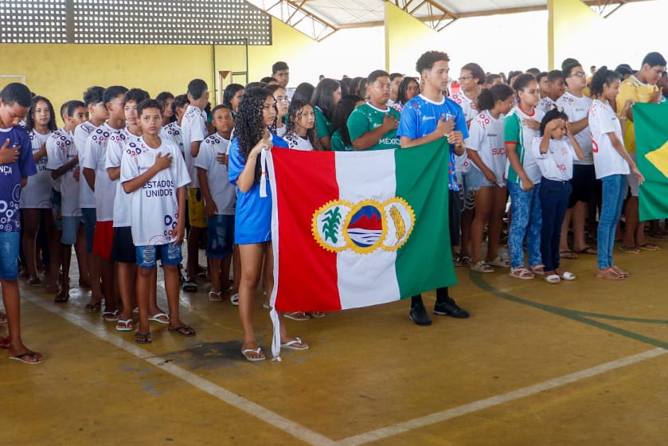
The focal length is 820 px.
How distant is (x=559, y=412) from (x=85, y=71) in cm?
2042

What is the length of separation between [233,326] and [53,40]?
18239 millimetres

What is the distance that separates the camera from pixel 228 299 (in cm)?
627

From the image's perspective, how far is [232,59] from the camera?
2460 cm

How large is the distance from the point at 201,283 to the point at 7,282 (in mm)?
2379

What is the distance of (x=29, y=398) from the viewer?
13.8 feet

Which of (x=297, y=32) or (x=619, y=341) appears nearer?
(x=619, y=341)

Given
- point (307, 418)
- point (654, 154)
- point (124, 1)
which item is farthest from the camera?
point (124, 1)

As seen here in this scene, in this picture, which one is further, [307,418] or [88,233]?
[88,233]

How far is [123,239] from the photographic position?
5.13 meters

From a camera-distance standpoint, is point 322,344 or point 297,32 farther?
point 297,32

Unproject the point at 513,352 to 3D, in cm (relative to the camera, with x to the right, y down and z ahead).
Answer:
(103, 74, 474)

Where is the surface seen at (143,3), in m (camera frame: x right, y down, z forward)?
(-5.34, -6.16, 22.96)

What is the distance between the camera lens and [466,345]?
491 cm

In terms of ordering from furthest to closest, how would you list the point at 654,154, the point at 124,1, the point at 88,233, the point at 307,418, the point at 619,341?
1. the point at 124,1
2. the point at 654,154
3. the point at 88,233
4. the point at 619,341
5. the point at 307,418

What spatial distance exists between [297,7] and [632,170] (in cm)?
2018

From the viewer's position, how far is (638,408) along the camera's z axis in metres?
3.83

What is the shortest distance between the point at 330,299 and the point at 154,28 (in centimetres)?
1982

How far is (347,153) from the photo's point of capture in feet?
16.1

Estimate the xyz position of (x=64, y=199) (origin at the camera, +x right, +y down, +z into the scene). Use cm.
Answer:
(-196, -17, 604)

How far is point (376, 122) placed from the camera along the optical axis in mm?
5917

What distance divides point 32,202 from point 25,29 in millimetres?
16811

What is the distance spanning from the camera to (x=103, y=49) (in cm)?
2226
